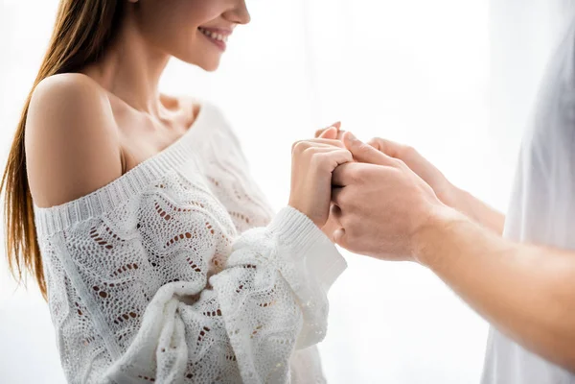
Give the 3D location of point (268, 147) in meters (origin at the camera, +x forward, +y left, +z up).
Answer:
(1.89, 0.07, 0.16)

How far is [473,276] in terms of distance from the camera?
712 millimetres

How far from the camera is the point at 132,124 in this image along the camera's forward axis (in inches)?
41.3

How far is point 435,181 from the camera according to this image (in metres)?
1.13

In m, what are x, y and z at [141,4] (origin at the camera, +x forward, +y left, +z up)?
(1.08, 0.31, 0.40)

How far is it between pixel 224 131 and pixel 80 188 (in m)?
0.55

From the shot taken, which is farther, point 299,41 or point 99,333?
point 299,41

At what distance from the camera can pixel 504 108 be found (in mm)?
1485

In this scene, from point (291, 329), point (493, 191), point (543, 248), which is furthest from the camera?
point (493, 191)

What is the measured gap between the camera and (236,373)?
89cm

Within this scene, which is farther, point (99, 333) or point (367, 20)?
point (367, 20)

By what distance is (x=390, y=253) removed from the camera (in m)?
0.93

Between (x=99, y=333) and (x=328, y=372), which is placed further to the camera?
(x=328, y=372)

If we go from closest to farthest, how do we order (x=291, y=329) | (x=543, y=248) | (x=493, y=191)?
(x=543, y=248)
(x=291, y=329)
(x=493, y=191)

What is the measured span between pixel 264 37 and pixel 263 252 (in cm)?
114

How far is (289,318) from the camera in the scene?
0.85 m

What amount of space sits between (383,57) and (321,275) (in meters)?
1.01

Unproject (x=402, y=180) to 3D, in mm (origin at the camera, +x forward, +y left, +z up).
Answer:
(928, -210, 22)

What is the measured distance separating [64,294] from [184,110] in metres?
0.62

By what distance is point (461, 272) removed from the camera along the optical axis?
2.42 feet

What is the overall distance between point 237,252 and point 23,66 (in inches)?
50.8

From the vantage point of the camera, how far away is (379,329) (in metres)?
1.76

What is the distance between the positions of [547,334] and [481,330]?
1157 millimetres
